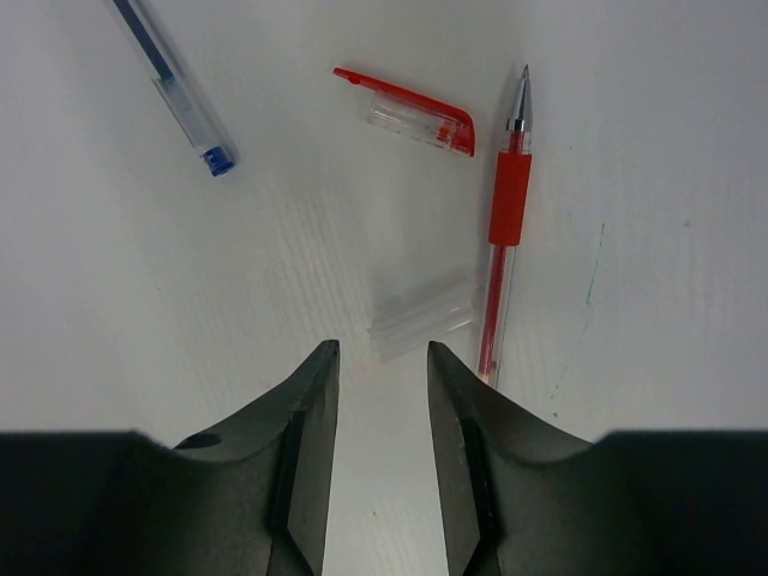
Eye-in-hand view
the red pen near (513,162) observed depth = 148mm
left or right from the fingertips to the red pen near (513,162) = right
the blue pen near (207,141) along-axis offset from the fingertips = 65mm
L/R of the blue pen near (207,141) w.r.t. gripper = left
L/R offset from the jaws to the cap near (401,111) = 6mm to the right
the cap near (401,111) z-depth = 153mm
